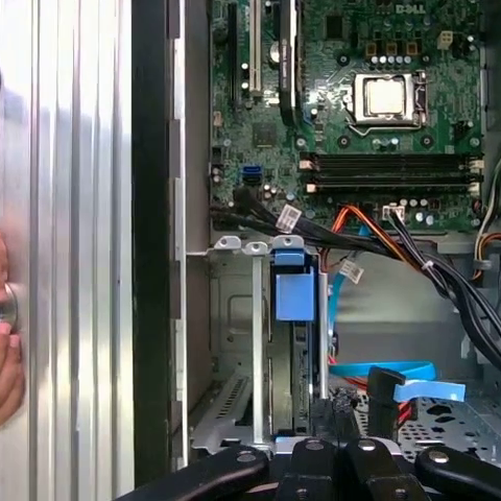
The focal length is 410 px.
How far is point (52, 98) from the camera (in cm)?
39.3
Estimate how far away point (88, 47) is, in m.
0.392
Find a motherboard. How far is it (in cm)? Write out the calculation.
Pixel: (346, 99)
Opposite edges: (213, 116), (480, 116)
Size in the image = 480 - 213 = 267 px
Real size: about 24.1 cm
Distance from the camera = focal length * real size / size in the image = 410 * 24.1 / 267 = 37.0 cm
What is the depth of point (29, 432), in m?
0.391
